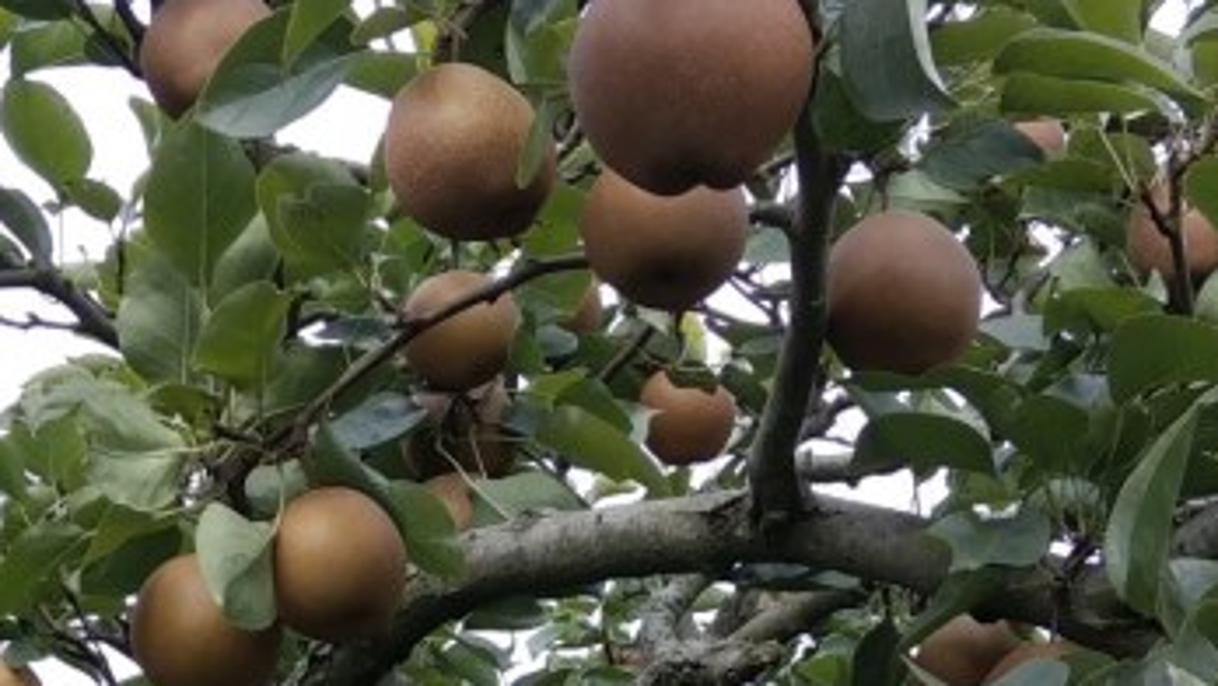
### Work out whether the ripe pear at (x=691, y=68) or the branch at (x=796, y=351) is the more distant one. Answer in JSON.
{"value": "branch"}

### Could you work out the distance between the ripe pear at (x=691, y=68) and the branch at (x=796, y=351), in m? Answer in JSON.
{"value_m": 0.24}

